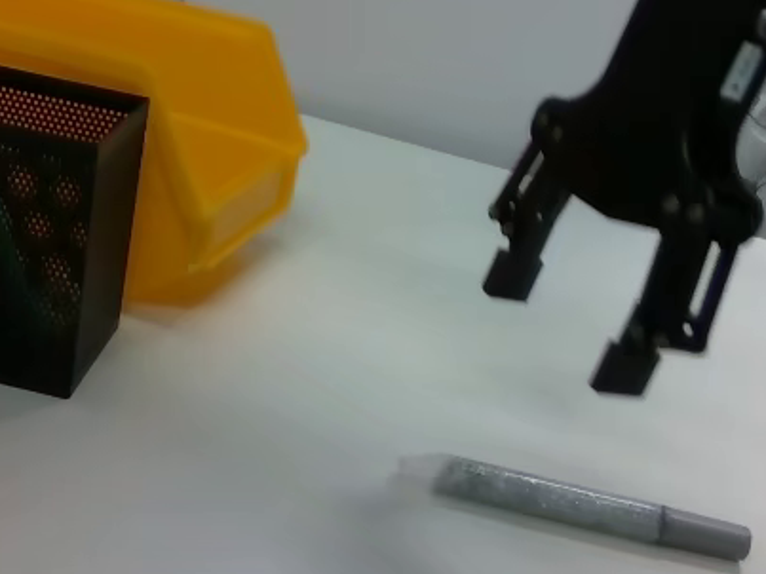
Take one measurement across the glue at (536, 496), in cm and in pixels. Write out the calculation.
Physical size ≈ 13.0 cm
Endpoints: (402, 465), (750, 547)
Apparent size = √((750 − 402)² + (547 − 465)²) = 358 px
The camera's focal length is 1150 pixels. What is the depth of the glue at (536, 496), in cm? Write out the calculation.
Distance from the camera = focal length × physical size ÷ apparent size = 1150 × 13.0 ÷ 358 = 41.8 cm
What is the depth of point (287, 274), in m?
0.617
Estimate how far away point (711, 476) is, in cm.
49.3
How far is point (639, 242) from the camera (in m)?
0.761
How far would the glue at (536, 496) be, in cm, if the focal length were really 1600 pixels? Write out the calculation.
Distance from the camera = focal length × physical size ÷ apparent size = 1600 × 13.0 ÷ 358 = 58.1 cm
